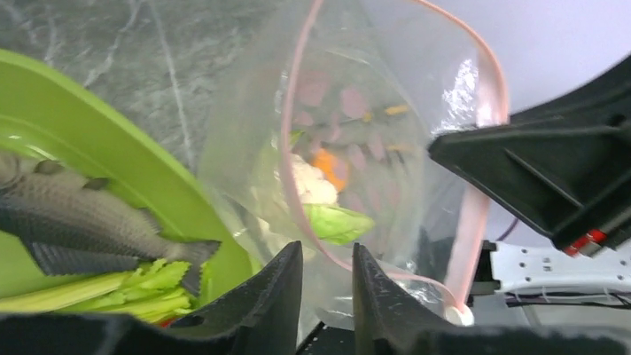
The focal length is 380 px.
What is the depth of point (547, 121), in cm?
18.4
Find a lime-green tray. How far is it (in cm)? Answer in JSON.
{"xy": [38, 115], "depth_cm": 28.7}
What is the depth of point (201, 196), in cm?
31.7
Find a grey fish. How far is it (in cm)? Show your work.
Position in the image: (85, 234)
Opposite edges: (66, 274), (99, 178)
Size in pixels = √((99 − 66)² + (274 − 178)²) = 102 px
True size ≈ 7.6 cm
Depth = focal length × true size / size in pixels = 380 × 7.6 / 102 = 28.3 cm
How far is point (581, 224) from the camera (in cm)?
19.4
